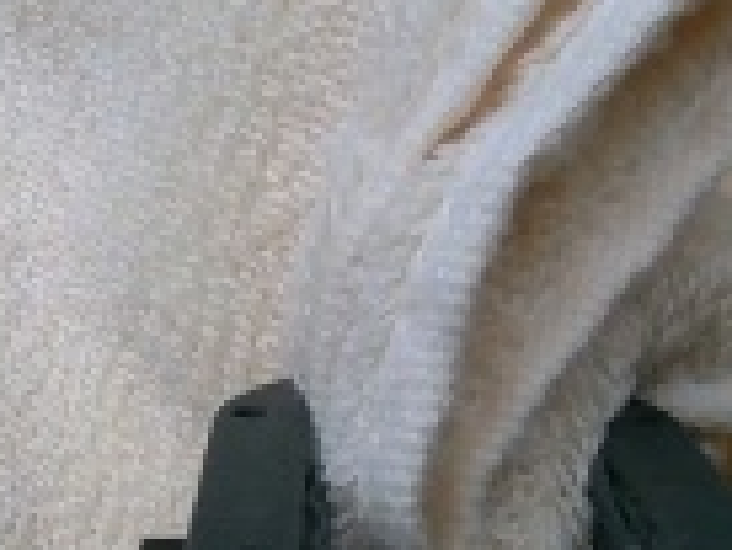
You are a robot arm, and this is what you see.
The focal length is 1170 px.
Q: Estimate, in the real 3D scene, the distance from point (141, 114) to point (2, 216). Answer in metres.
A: About 0.015 m apart.
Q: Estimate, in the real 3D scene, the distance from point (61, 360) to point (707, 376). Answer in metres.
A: About 0.051 m apart.
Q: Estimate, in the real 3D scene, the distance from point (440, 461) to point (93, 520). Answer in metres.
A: About 0.032 m apart.
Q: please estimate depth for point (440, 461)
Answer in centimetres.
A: Roughly 7.2 cm from the viewpoint.
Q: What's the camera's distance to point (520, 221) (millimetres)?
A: That's 75 mm.
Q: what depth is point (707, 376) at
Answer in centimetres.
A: About 8.8 cm from the camera.
